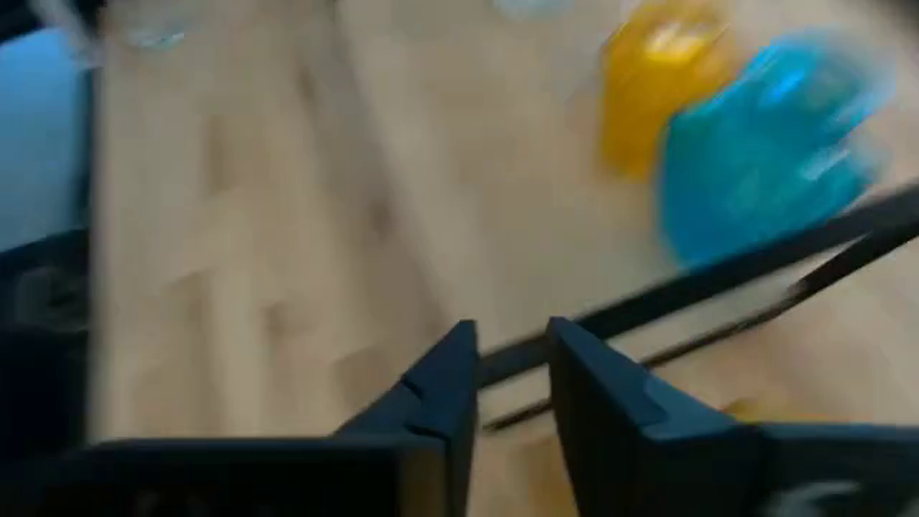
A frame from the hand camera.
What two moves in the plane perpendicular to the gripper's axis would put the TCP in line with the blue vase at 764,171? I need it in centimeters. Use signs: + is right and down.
(11, -2)
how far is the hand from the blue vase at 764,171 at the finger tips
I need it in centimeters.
15
